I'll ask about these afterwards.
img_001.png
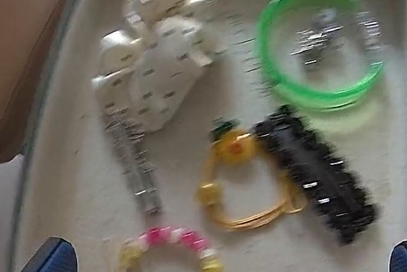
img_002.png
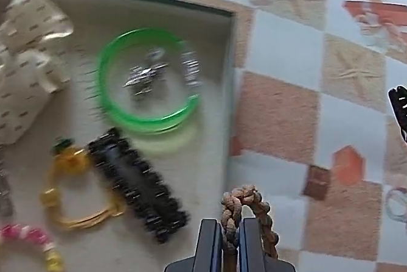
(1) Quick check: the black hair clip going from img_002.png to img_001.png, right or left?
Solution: Right.
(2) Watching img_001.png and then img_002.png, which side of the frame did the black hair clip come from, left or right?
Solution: Right.
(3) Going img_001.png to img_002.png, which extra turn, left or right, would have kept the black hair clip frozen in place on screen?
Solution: Left.
